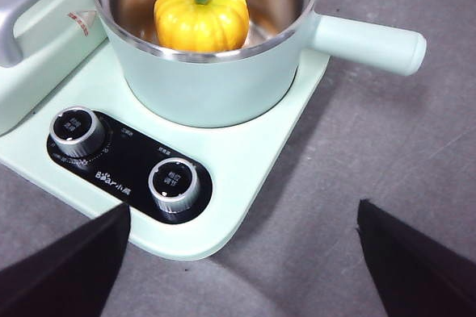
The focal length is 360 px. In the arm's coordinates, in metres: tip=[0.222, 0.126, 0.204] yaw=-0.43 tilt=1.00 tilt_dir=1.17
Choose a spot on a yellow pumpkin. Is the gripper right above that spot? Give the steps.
Yellow pumpkin: pixel (201, 16)
Going straight down, the gripper lands at: (250, 311)
Offset right in the picture ≈ -0.036 m
Offset up in the picture ≈ 0.186 m
Picture right, in the arm's axes = (cos(yaw), sin(yaw)) = (cos(-0.43), sin(-0.43)) = (0.909, -0.417)
Picture up, in the arm's axes = (-sin(yaw), cos(yaw)) = (0.417, 0.909)
Move = offset right × picture right + offset up × picture up = -0.036 × (0.909, -0.417) + 0.186 × (0.417, 0.909) = (0.045, 0.184) m
Target = tip + move = (0.222, 0.126) + (0.045, 0.184) = (0.267, 0.310) m
Length of the move = √(0.045² + 0.184²) = 0.189 m
Lined up (within 0.02 m)? 0.189 ≥ 0.02, so no
